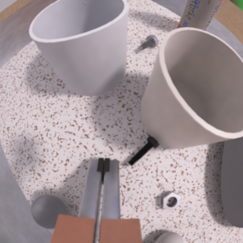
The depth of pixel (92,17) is 12.6 cm.
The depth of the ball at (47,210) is 9.2 cm.
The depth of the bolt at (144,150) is 13.3 cm.
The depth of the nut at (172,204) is 12.2 cm.
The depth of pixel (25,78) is 16.8 cm.
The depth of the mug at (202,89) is 14.1 cm.
